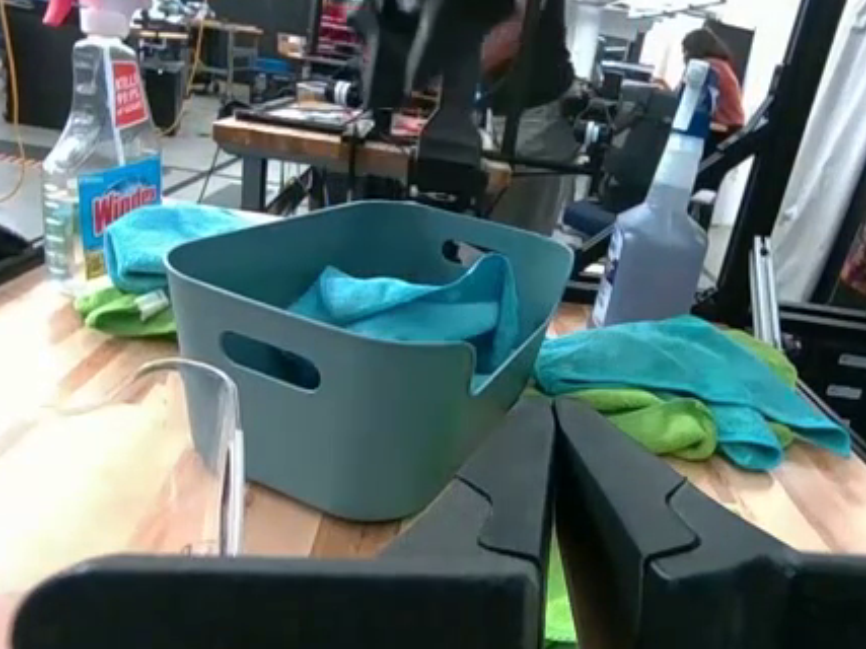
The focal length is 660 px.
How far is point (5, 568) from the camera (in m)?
0.30
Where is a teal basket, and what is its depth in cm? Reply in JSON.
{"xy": [368, 418], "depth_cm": 34.1}
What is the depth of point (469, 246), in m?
0.60
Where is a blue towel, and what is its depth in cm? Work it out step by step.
Location: (670, 353)
Edges: (566, 335), (849, 440)
Apparent span = sqrt((849 - 566)^2 + (440 - 335)^2) = 302 px
Actual span: about 24.4 cm
Distance from the camera = focal length * actual span / apparent span = 660 * 24.4 / 302 = 53.3 cm
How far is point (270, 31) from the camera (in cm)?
507.2
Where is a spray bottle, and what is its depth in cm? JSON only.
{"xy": [102, 175], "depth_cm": 54.3}
